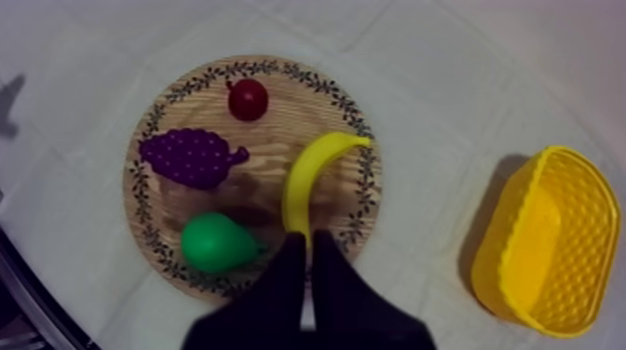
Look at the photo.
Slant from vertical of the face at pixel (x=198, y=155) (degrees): 83
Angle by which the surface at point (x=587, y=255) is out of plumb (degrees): 16
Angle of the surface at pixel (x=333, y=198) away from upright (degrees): 80
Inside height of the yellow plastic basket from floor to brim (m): 0.105
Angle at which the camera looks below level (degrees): 75
